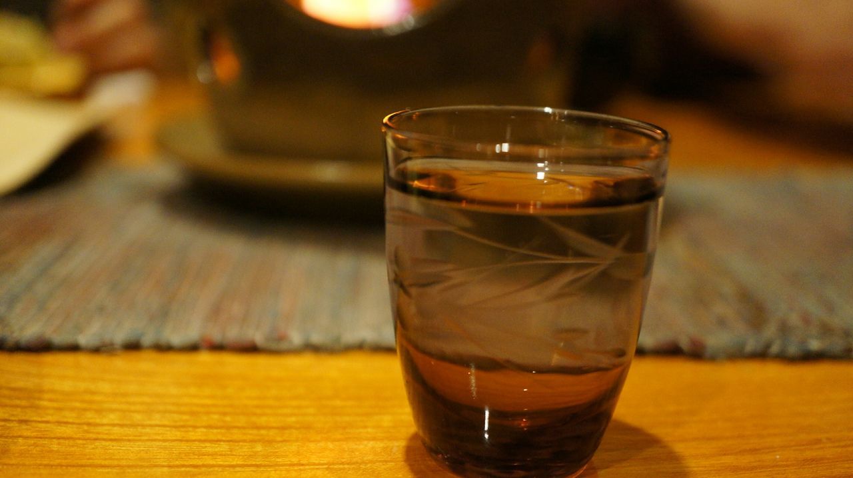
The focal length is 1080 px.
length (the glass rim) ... 0.065 m
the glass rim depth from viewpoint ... 0.257 m
